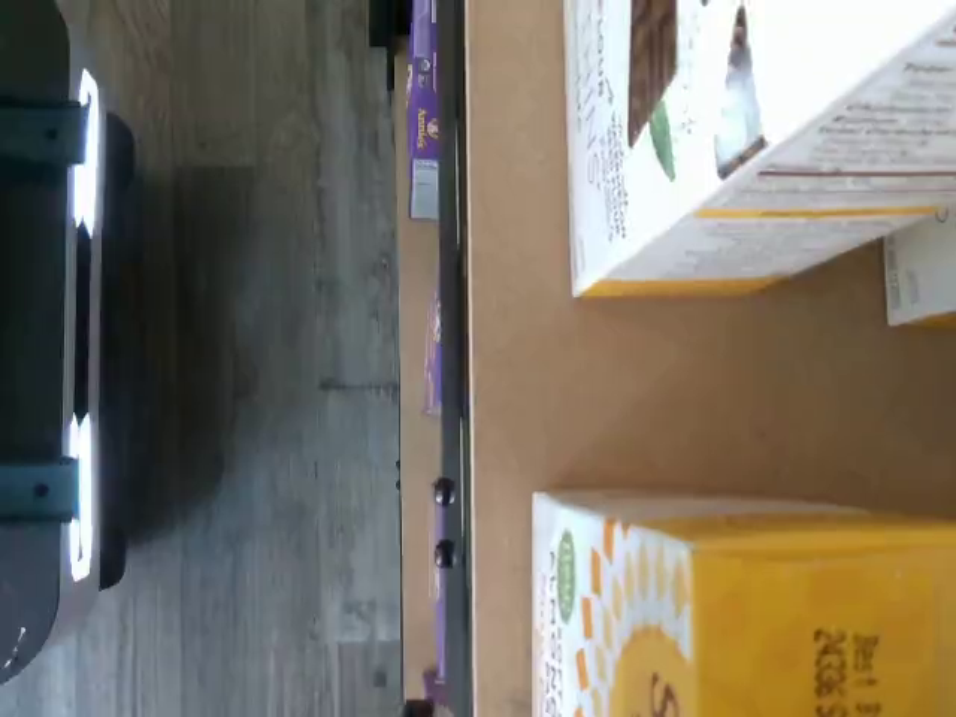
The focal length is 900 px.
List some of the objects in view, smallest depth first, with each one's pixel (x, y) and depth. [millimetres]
yellow and white box: [643, 607]; 142 mm
yellow and white box: [714, 145]; 146 mm
purple box: [423, 102]; 719 mm

